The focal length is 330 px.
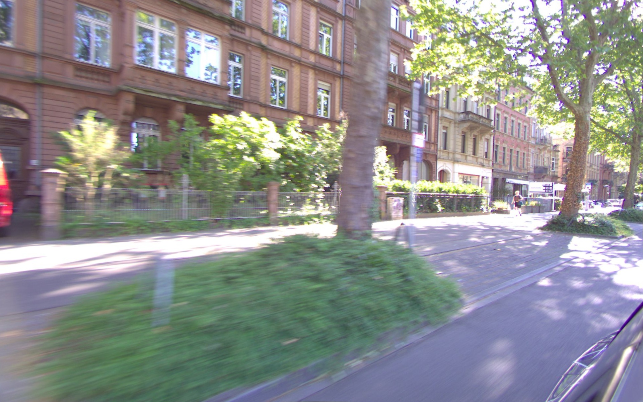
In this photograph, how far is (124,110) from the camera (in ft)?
41.8

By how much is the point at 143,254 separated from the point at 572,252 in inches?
423

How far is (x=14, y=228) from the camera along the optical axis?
28.0 feet

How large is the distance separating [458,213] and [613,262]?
12.0 meters

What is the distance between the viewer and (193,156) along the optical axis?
12619 mm

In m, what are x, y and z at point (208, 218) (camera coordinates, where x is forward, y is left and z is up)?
(9.93, 3.24, -0.60)

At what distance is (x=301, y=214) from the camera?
12159mm

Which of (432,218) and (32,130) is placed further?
(432,218)

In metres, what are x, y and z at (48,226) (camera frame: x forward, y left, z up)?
(7.39, 5.97, -0.63)

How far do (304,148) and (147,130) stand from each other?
703 cm

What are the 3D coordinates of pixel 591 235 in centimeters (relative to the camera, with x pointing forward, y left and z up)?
(1305, -1079, -144)

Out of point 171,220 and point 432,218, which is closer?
point 171,220

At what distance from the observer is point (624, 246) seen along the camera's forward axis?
1058 cm

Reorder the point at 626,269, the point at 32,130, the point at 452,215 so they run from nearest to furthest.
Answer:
1. the point at 626,269
2. the point at 32,130
3. the point at 452,215

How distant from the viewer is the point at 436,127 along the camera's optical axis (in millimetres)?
29145

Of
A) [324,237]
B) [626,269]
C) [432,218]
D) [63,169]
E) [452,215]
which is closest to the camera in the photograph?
[324,237]

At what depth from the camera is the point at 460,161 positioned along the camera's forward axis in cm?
3155

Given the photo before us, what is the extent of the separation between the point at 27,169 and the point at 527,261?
16368mm

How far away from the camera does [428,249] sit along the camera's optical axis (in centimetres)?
812

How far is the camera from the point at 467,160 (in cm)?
3221

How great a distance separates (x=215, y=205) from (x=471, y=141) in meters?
30.0

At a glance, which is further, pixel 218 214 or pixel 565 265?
pixel 218 214

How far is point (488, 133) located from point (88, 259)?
1501 inches
